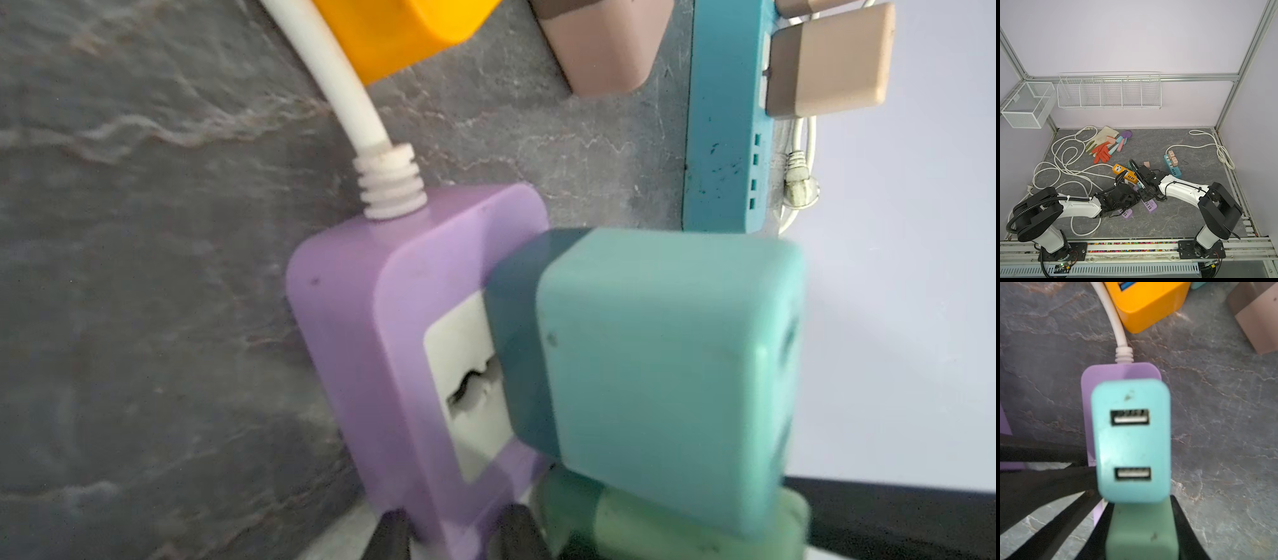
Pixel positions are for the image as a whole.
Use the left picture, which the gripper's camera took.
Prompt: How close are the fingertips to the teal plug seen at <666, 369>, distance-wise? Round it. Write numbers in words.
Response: six centimetres

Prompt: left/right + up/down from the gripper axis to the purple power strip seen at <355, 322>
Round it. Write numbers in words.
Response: left one centimetre, up five centimetres

